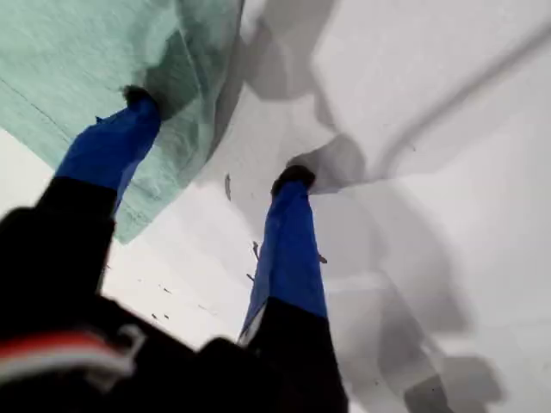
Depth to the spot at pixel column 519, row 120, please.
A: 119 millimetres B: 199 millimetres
A

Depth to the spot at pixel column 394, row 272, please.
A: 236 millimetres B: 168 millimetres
B

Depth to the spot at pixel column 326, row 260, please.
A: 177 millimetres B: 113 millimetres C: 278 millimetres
A

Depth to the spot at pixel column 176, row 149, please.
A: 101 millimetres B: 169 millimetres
B

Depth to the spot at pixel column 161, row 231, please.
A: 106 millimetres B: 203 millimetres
B

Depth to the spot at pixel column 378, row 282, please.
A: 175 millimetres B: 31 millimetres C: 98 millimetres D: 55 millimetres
A

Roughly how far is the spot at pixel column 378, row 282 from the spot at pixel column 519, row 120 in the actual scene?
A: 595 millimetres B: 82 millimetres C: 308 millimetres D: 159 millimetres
B

